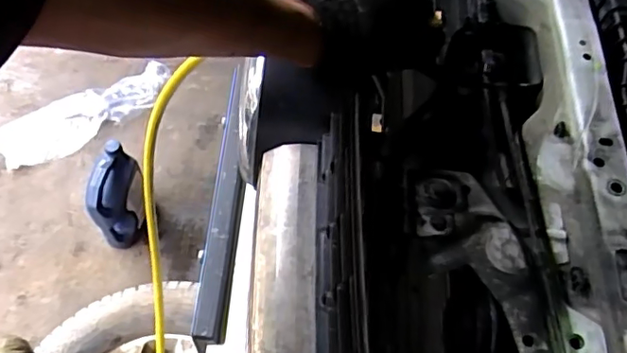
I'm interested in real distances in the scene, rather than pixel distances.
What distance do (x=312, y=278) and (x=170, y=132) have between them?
129.6 centimetres

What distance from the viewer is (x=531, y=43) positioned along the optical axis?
0.490 metres

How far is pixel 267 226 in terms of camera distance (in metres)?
0.438

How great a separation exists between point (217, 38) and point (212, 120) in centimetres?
141.4

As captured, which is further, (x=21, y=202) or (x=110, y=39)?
(x=21, y=202)

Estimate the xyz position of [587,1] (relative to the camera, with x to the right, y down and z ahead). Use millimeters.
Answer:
(242, -154, 488)

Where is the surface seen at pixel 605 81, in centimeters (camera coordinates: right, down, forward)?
(23.7, -7.7, 44.8)

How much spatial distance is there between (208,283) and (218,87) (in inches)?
44.07

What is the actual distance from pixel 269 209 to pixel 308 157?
0.182ft

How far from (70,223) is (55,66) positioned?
537 mm

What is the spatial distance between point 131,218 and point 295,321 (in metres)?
1.139

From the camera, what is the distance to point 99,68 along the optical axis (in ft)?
5.675

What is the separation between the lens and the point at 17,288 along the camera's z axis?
138.7cm

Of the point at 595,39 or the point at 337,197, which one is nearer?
the point at 337,197

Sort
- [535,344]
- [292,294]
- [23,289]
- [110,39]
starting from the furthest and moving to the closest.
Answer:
1. [23,289]
2. [292,294]
3. [535,344]
4. [110,39]

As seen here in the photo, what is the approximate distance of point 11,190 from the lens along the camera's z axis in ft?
4.935

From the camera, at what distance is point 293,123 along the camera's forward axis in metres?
0.467

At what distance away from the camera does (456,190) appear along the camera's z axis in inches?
15.48

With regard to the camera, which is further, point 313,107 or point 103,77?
point 103,77

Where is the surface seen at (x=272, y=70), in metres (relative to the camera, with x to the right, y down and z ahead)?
(-0.032, -0.084, 0.434)

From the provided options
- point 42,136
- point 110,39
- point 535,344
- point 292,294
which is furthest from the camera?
point 42,136

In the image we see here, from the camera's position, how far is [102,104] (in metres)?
1.645

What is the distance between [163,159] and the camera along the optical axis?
1.621 metres
